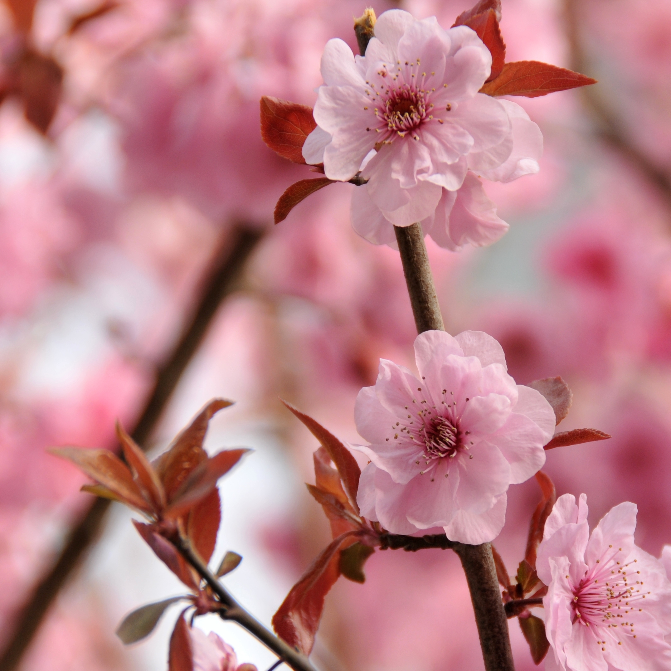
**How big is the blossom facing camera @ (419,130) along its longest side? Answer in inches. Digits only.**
1.6

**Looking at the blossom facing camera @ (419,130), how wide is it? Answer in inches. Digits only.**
1.1

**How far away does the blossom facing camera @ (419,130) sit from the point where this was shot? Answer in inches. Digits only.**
7.4

